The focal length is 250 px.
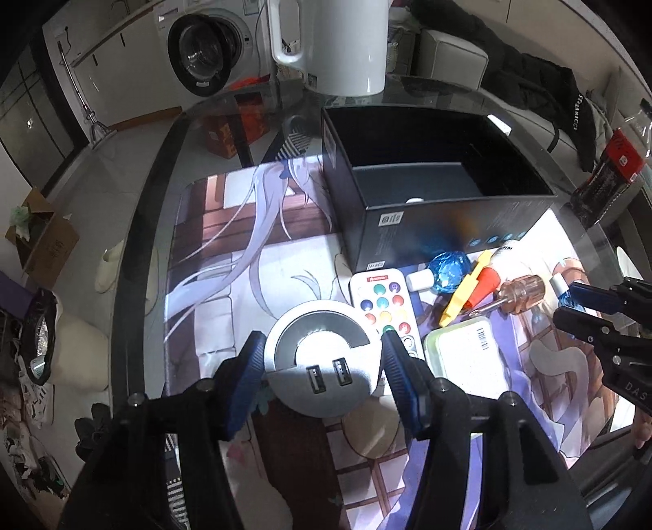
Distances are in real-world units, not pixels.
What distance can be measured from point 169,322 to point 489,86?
1121mm

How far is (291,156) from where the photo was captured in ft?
0.843

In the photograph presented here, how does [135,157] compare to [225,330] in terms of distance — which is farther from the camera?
[135,157]

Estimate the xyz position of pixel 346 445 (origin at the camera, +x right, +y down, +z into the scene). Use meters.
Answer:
(0.014, 0.109, 0.128)

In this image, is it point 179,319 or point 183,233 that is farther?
point 183,233

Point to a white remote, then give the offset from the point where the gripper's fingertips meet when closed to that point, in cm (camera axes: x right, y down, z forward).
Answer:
(385,305), offset (4.2, -1.1, 3.6)

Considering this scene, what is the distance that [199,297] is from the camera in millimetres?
176

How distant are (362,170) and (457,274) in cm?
13.3

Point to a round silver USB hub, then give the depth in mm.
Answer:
[324,366], 108 mm

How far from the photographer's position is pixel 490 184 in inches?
7.93

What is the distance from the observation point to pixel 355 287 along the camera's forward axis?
0.173m

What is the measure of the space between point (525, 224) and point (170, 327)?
11.84 inches

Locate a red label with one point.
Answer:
(623, 155)

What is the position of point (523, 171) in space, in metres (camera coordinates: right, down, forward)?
(0.174, -0.087, 0.154)

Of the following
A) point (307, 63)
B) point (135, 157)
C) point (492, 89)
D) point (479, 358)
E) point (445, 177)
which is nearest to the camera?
point (479, 358)

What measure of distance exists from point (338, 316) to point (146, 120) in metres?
2.082

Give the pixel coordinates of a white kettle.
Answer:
(339, 45)

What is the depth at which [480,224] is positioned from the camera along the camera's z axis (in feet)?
0.480

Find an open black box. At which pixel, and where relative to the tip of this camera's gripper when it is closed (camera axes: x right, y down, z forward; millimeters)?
[432, 204], offset (57, -70, -10)

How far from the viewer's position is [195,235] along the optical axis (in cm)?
20.3

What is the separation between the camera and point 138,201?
9.37 inches

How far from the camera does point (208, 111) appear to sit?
1.160 feet
